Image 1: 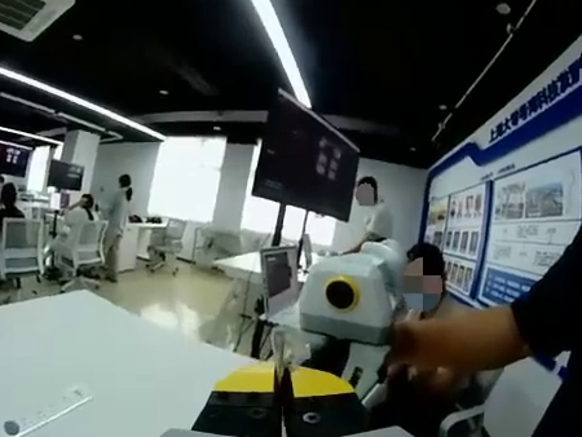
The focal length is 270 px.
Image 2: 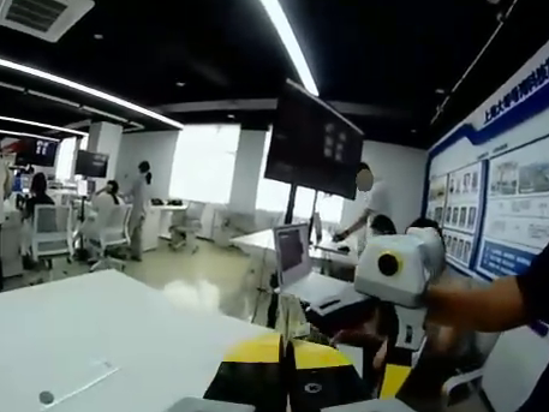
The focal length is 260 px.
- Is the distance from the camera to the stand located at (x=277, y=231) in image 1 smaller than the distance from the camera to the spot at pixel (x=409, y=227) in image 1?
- Yep.
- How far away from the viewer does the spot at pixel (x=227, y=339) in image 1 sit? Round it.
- Looks like 2.3 m.
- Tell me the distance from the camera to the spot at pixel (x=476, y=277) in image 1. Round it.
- About 2.0 m.
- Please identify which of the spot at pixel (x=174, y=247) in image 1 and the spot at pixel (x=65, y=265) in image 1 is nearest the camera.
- The spot at pixel (x=65, y=265) in image 1.
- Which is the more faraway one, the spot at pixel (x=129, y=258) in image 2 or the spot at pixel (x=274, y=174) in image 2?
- The spot at pixel (x=129, y=258) in image 2, I'd say.
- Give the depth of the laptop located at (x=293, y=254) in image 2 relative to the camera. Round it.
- Roughly 1.0 m.
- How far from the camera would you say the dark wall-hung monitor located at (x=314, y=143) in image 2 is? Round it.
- Looks like 0.9 m.
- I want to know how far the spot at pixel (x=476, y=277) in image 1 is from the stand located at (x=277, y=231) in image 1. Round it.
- Looks like 2.0 m.
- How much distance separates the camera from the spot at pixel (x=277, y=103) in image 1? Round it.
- The depth is 0.8 m.
